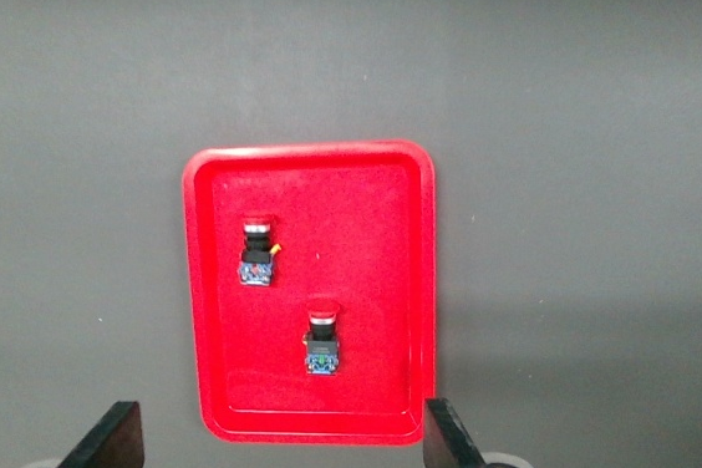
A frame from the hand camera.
| wrist frame vert delta from the gripper's centerline to the red tray seen at x=349, y=207 | Up by 7.6 cm |
| side shift to align with the red tray seen at x=349, y=207 | Right by 4.7 cm |
